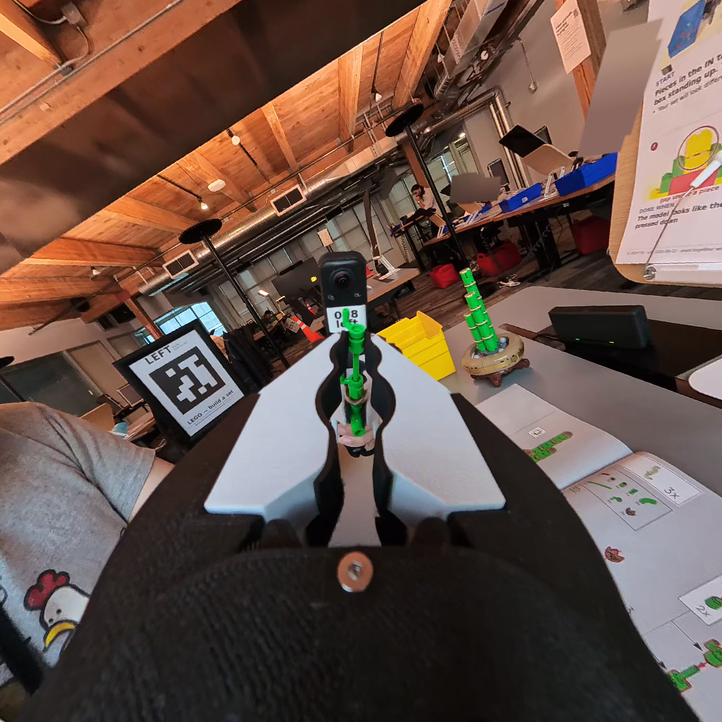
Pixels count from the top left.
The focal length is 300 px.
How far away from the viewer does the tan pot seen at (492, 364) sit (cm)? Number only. 47.5
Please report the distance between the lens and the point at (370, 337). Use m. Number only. 0.125
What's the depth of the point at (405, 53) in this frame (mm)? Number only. 4902
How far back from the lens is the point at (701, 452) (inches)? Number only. 10.2
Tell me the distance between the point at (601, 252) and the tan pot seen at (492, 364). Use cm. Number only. 322.4
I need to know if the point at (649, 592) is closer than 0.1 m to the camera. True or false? False
